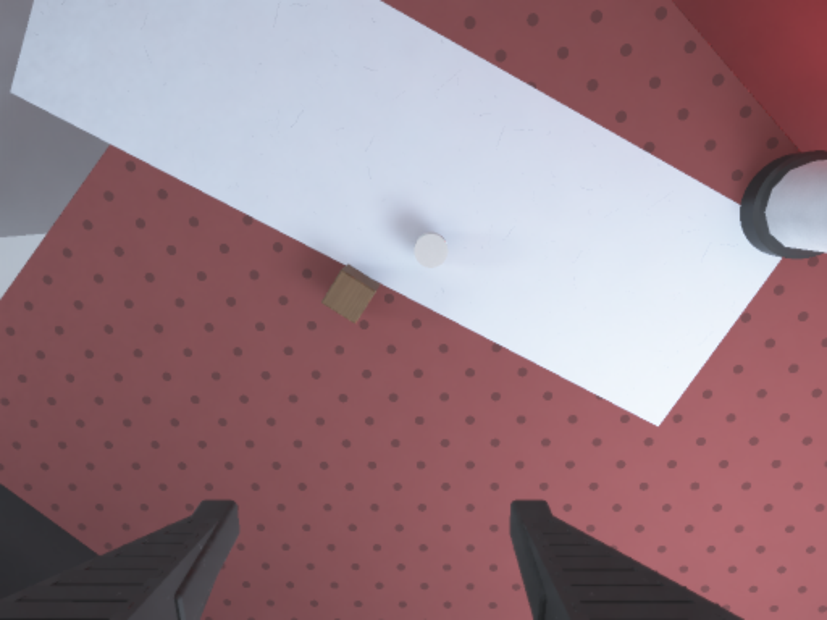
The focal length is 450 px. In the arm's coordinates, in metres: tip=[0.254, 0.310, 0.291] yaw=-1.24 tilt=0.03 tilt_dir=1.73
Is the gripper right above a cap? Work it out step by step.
Cap: pixel (430, 249)
Spot straight below the gripper: (418, 275)
Gap right in the image ≈ 0.011 m
Gap up in the image ≈ 0.029 m
Image right, in the arm's axes = (cos(yaw), sin(yaw)) = (cos(-1.24), sin(-1.24)) = (0.325, -0.946)
Image up, in the arm's axes = (-sin(yaw), cos(yaw)) = (0.946, 0.325)
Move = gap right * image right + gap up * image up = 0.011 * (0.325, -0.946) + 0.029 * (0.946, 0.325) = (0.031, -0.001) m
Goal = tip + move = (0.254, 0.310) + (0.031, -0.001) = (0.285, 0.309) m
Distance to move = sqrt(0.031^2 + (-0.001)^2) = 0.031 m
Lined up (within 0.02 m)? 0.031 >= 0.02, so no
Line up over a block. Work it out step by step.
Block: pixel (351, 293)
Spot straight below the gripper: (418, 275)
Gap right in the image ≈ -0.058 m
Gap up in the image ≈ -0.009 m
Image right, in the arm's axes = (cos(yaw), sin(yaw)) = (cos(-1.24), sin(-1.24)) = (0.325, -0.946)
Image up, in the arm's axes = (-sin(yaw), cos(yaw)) = (0.946, 0.325)
Move = gap right * image right + gap up * image up = -0.058 * (0.325, -0.946) + (-0.009) * (0.946, 0.325) = (-0.027, 0.052) m
Goal = tip + move = (0.254, 0.310) + (-0.027, 0.052) = (0.227, 0.362) m
Distance to move = sqrt((-0.027)^2 + 0.052^2) = 0.059 m
Lined up already (within 0.02 m)? 0.059 >= 0.02, so no
